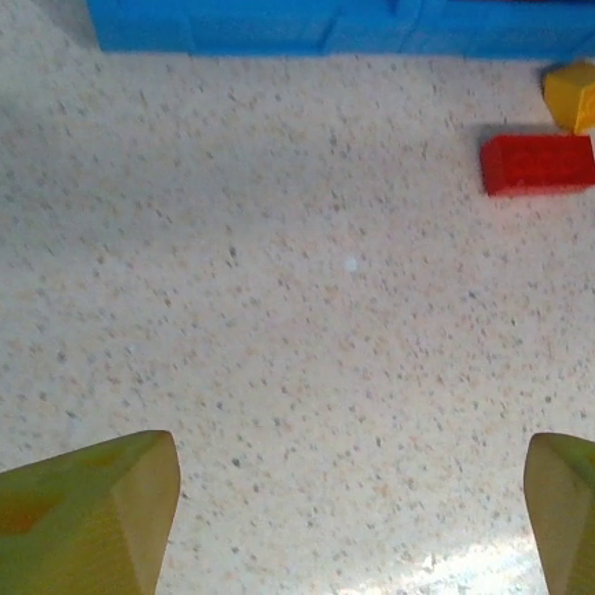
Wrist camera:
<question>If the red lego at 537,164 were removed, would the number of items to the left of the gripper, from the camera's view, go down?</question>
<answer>No.</answer>
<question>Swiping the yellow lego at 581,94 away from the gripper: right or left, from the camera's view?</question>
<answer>Right.</answer>
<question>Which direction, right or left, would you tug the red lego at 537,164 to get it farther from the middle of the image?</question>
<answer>Right.</answer>
